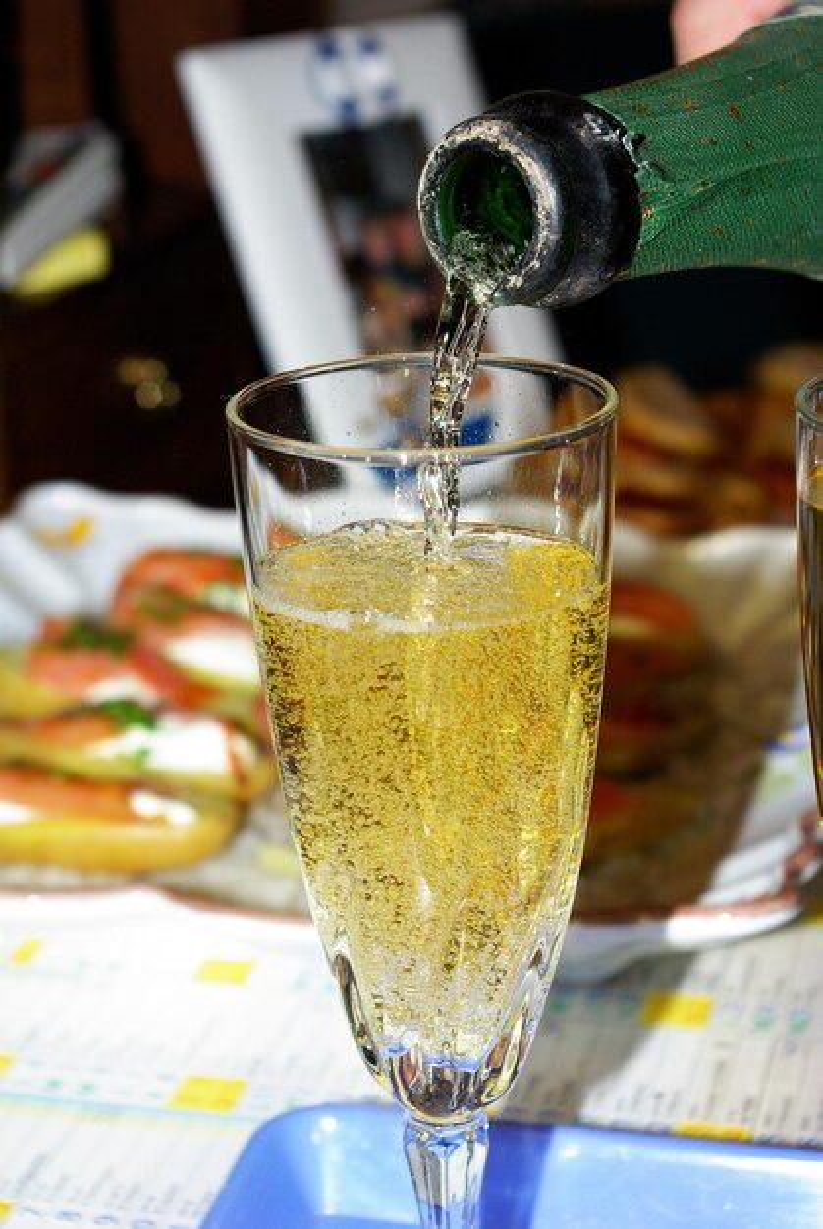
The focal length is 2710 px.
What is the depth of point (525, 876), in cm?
44.2
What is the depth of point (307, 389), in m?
0.452
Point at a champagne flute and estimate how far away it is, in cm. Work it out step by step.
Location: (435, 709)
Edge pixels: (417, 356), (452, 1228)
Size in pixels = sqrt((452 - 417)**2 + (1228 - 356)**2) = 873 px
Actual size ~ 14.1 cm
Depth = focal length * actual size / size in pixels = 2710 * 14.1 / 873 = 43.8 cm
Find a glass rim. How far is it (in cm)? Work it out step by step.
Location: (423, 452)
Edge pixels: (226, 417), (615, 409)
Size in pixels = sqrt((615 - 226)**2 + (417 - 409)**2) = 389 px
Actual size ~ 6.0 cm
Depth = focal length * actual size / size in pixels = 2710 * 6.0 / 389 = 41.8 cm
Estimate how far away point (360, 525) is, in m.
0.442
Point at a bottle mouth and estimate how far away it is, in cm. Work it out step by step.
Location: (493, 203)
Edge pixels: (456, 126), (533, 299)
Size in pixels = sqrt((533 - 456)**2 + (299 - 126)**2) = 189 px
Actual size ~ 2.9 cm
Depth = focal length * actual size / size in pixels = 2710 * 2.9 / 189 = 41.6 cm
